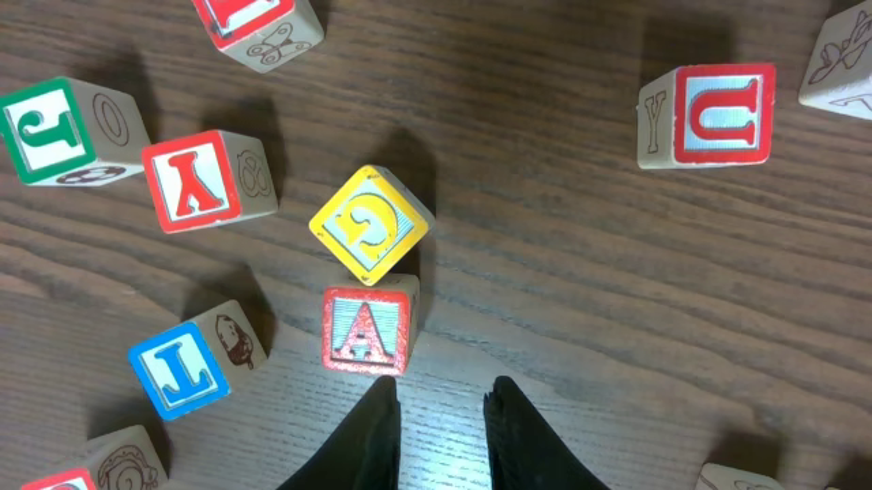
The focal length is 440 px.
Compared with the blue-faced cube located at (198,361), is the block located at (374,219) further right or left in the photo?
Right.
Would the gripper fingertips undershoot the blue-faced cube located at (198,361) given a forward move of 82 mm?
No.
On screen, must the blue-faced cube located at (198,361) move down or up to reach the block located at (374,219)?
Up.
